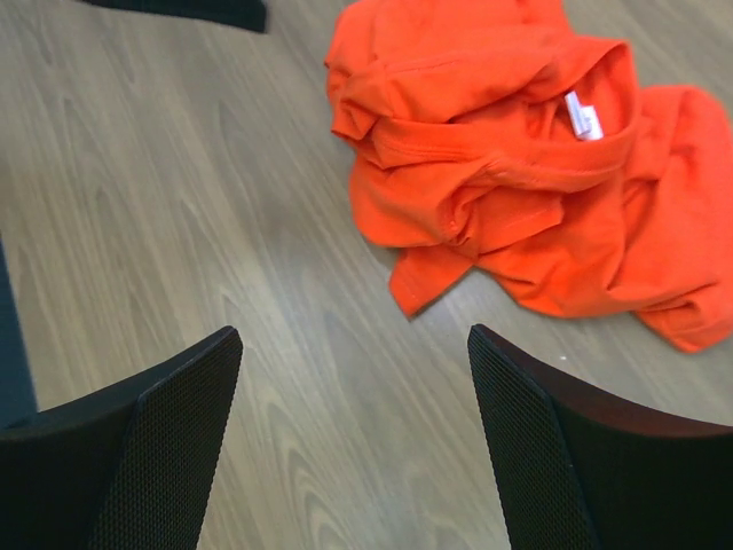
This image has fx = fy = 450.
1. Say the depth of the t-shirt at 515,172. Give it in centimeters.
It's about 25.2 cm away.
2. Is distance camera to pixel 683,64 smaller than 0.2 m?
no
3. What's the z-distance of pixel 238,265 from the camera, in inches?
Depth: 13.9 in.
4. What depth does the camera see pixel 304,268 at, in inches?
It's roughly 13.4 in from the lens.
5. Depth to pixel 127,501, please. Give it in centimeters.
Roughly 8.2 cm from the viewpoint.
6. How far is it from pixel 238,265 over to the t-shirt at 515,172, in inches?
8.4 in or so.
